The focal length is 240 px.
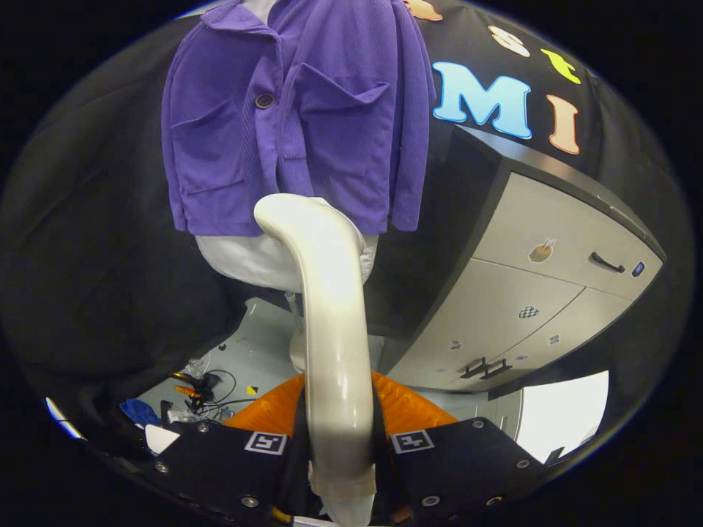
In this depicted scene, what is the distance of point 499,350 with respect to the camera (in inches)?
21.85

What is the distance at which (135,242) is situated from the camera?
60.1 cm

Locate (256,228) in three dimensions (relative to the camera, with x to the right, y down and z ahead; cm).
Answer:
(-12.9, -5.6, 30.7)

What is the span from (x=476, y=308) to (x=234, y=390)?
1.200 meters

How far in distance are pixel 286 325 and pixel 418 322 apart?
3.031ft

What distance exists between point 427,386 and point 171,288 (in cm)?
131.2

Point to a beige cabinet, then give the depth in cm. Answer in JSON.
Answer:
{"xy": [542, 293], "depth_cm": 32.7}

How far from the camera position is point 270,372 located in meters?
1.064

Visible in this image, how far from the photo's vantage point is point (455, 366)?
2.335 feet

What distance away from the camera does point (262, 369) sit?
1.070 m

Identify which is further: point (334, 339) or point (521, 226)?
point (521, 226)

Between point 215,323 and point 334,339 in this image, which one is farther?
point 215,323

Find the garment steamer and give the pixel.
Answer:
(331, 321)

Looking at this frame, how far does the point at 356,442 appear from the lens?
0.075m

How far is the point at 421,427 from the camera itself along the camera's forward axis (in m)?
0.073

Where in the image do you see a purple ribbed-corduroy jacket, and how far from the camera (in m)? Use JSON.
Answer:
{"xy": [294, 117], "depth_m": 0.204}

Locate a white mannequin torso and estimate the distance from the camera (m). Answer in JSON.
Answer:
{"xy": [243, 260], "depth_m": 0.373}

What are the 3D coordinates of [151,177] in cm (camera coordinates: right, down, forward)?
(-69.4, -36.2, 56.8)

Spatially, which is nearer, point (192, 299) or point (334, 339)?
point (334, 339)

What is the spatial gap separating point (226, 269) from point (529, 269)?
519mm

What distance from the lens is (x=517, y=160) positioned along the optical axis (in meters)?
0.184
